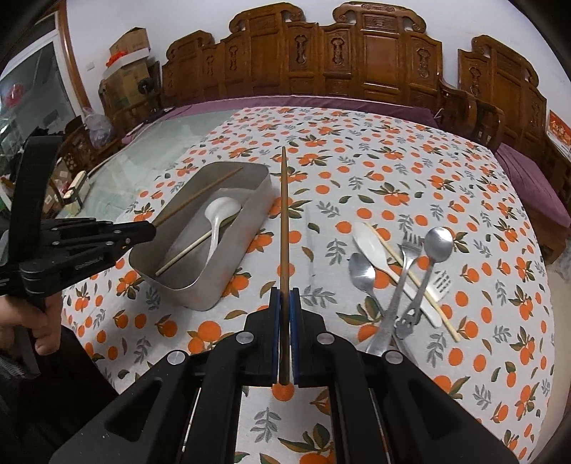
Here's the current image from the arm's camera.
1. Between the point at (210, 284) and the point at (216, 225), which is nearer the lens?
The point at (210, 284)
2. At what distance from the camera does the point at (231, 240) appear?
Around 23.4 centimeters
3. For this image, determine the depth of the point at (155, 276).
Around 26.1 centimeters
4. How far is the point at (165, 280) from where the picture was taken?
Around 25.8 centimeters
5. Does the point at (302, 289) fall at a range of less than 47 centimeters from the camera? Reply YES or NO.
YES
